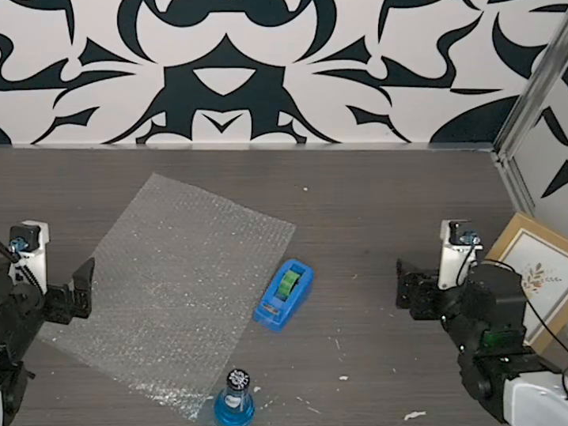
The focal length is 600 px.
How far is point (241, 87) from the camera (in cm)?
116.0
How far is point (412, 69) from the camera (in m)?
1.142
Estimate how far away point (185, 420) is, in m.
0.884
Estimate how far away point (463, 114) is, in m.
1.217
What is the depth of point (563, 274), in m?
0.892
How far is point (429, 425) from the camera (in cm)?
88.9
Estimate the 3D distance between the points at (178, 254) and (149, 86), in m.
0.338
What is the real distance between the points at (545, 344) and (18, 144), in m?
1.035
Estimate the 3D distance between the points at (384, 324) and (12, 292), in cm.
60.8
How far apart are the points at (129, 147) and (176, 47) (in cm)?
25.8
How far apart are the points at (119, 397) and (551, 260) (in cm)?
67.6
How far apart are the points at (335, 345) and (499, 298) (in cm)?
34.3
